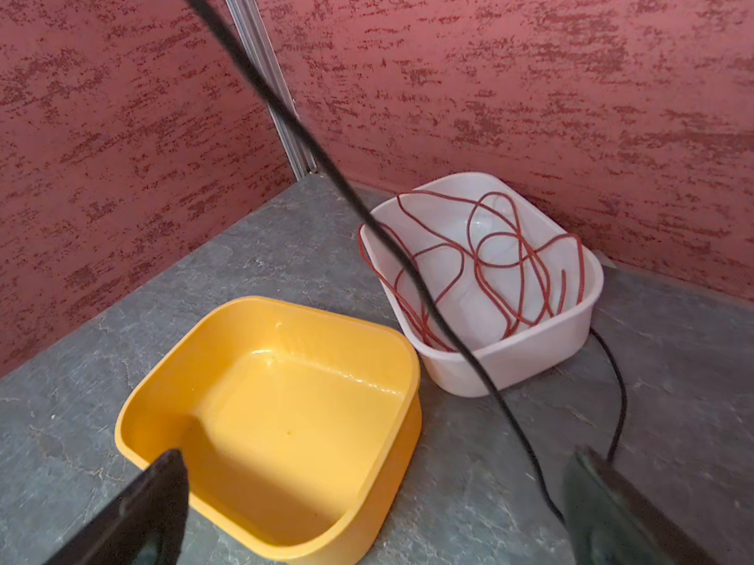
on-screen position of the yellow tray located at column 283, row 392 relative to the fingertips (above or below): above
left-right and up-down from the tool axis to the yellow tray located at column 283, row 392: 7.8 centimetres left and 21.8 centimetres down
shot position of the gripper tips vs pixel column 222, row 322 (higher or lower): lower
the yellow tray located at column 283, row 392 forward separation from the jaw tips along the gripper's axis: 23.4 centimetres
